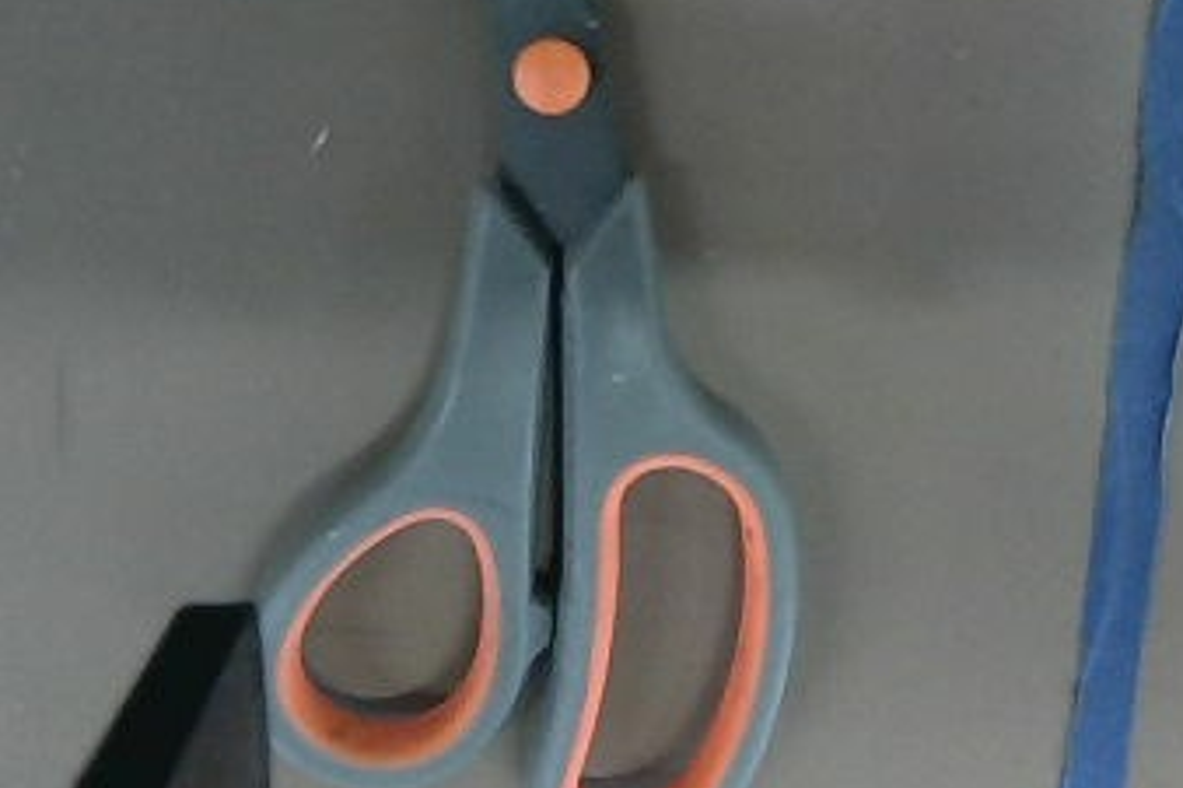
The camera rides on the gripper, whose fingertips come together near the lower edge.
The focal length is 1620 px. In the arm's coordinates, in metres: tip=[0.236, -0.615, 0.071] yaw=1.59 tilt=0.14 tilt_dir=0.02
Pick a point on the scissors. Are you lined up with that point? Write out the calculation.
Scissors: at (561, 401)
Going straight down, the gripper lands at: (712, 481)
Gap right in the picture ≈ -0.021 m
Gap up in the picture ≈ 0.010 m
Picture right, in the arm's axes = (cos(yaw), sin(yaw)) = (cos(1.59), sin(1.59)) = (-0.019, 1.000)
Picture up, in the arm's axes = (-sin(yaw), cos(yaw)) = (-1.000, -0.019)
Move = gap right · picture right + gap up · picture up = -0.021 · (-0.019, 1.000) + 0.010 · (-1.000, -0.019) = (-0.010, -0.021) m
New position = tip + move = (0.236, -0.615) + (-0.010, -0.021) = (0.226, -0.636) m
Distance to move = √((-0.010)² + (-0.021)²) = 0.023 m
Lined up (within 0.02 m)? 0.023 ≥ 0.02, so no
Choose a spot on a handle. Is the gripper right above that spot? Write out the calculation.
Handle: at (460, 471)
Going straight down, the gripper lands at: (712, 481)
Gap right in the picture ≈ -0.035 m
Gap up in the picture ≈ 0.003 m
Picture right, in the arm's axes = (cos(yaw), sin(yaw)) = (cos(1.59), sin(1.59)) = (-0.019, 1.000)
Picture up, in the arm's axes = (-sin(yaw), cos(yaw)) = (-1.000, -0.019)
Move = gap right · picture right + gap up · picture up = -0.035 · (-0.019, 1.000) + 0.003 · (-1.000, -0.019) = (-0.002, -0.035) m
New position = tip + move = (0.236, -0.615) + (-0.002, -0.035) = (0.234, -0.650) m
Distance to move = √((-0.002)² + (-0.035)²) = 0.035 m
Lined up (within 0.02 m)? 0.035 ≥ 0.02, so no
